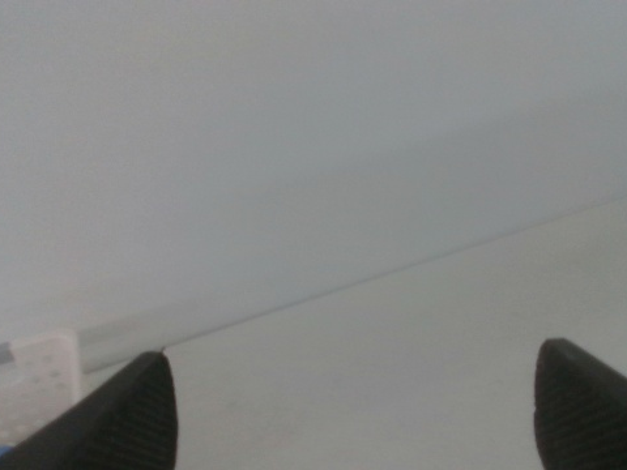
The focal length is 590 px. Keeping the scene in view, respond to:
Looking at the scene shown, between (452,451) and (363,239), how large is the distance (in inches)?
10.83

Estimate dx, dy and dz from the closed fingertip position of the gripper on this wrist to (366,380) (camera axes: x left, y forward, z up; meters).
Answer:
(-0.047, 0.503, -0.123)

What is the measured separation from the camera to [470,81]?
0.663 m

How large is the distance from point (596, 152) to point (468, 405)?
0.422 meters

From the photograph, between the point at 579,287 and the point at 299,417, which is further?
the point at 579,287

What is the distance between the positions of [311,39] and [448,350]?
1.166ft

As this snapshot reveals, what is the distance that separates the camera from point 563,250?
0.760 m

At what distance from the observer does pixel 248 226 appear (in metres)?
0.656

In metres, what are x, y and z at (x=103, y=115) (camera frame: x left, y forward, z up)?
(0.187, 0.539, 0.107)

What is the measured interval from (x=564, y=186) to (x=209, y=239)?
19.30 inches

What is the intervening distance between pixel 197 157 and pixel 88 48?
138mm

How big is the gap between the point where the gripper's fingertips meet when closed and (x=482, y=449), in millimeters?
473

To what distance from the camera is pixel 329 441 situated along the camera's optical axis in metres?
0.566

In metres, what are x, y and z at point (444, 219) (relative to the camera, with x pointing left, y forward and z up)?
(-0.169, 0.756, 0.019)

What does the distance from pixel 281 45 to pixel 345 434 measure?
377 mm

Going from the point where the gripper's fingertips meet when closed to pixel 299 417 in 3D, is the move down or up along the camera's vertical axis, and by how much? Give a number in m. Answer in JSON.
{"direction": "down", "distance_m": 0.152}

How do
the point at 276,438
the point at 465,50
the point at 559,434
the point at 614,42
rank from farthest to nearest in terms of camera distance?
the point at 614,42 > the point at 465,50 > the point at 276,438 > the point at 559,434

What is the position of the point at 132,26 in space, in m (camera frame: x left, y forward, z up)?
(0.153, 0.510, 0.176)

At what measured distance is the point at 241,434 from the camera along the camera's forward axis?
587mm

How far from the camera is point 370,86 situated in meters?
0.620

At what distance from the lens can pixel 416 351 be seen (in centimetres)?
64.7

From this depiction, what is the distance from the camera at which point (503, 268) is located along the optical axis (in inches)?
29.39

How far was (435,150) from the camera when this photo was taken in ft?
2.278

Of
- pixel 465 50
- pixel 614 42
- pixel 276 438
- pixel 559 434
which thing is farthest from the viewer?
pixel 614 42

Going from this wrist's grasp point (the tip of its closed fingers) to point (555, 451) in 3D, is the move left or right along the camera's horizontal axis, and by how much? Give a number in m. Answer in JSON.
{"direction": "right", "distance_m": 0.036}

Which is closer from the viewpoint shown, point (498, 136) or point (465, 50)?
point (465, 50)
